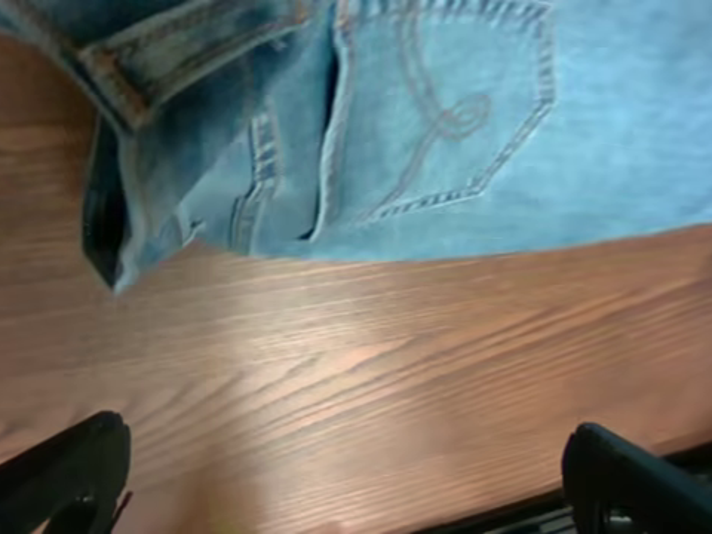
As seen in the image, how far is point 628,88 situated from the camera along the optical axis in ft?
0.884

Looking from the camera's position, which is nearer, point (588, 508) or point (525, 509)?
point (588, 508)

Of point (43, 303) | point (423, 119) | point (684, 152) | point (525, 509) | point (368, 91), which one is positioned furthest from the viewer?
point (525, 509)

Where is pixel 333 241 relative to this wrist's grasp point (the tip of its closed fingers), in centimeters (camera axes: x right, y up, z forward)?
(-1.1, 4.8, 16.8)

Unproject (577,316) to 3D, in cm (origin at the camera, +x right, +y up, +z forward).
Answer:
(16.8, -3.8, 36.5)

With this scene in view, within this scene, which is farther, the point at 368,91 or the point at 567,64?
the point at 567,64

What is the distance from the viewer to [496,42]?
8.63 inches

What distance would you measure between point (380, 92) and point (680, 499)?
177 mm

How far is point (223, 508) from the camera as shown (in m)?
0.349

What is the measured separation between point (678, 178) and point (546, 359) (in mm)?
158

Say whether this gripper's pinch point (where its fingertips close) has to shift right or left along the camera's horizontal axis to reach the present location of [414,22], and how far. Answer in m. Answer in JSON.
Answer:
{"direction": "right", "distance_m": 0.025}

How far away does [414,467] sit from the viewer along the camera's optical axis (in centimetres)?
38.5

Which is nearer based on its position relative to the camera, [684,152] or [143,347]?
[143,347]

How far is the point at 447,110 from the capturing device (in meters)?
0.232

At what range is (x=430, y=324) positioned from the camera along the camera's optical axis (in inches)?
12.99

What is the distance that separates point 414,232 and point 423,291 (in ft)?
0.149

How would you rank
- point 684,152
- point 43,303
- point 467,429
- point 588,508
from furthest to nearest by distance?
1. point 467,429
2. point 684,152
3. point 43,303
4. point 588,508

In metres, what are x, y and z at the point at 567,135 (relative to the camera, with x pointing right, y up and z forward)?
(0.121, 0.075, 0.277)

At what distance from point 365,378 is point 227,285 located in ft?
0.390

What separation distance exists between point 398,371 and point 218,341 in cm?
12.6

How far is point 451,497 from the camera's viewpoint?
412 mm

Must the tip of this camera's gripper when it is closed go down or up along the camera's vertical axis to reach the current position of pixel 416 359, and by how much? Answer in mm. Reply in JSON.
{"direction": "down", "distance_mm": 31}

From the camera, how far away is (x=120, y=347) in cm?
27.7

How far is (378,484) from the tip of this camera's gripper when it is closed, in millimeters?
319

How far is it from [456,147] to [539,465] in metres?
0.314

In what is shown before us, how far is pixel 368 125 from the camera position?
211mm

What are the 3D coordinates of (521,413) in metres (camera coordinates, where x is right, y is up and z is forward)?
(0.134, -0.119, 0.392)
